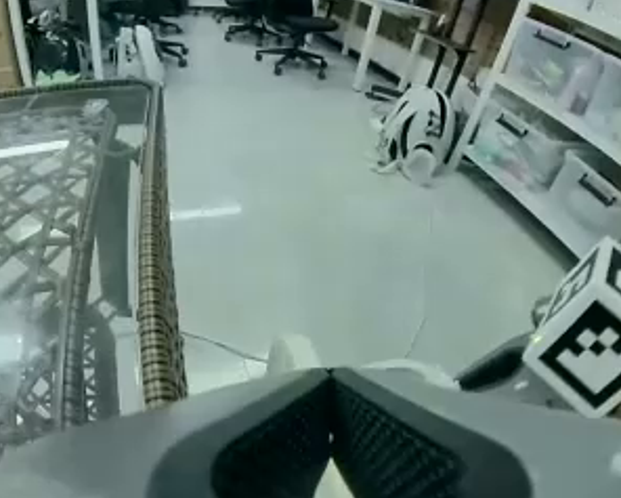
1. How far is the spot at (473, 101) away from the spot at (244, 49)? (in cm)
I get 222.3 centimetres.
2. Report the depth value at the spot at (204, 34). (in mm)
2904 millimetres.
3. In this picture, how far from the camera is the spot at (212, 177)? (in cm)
The spot at (212, 177) sits about 127.6 centimetres away.
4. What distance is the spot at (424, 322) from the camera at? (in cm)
That's 97.7 centimetres.
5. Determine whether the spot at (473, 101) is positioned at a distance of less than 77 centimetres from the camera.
no
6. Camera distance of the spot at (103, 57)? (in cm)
Its depth is about 173.9 centimetres.
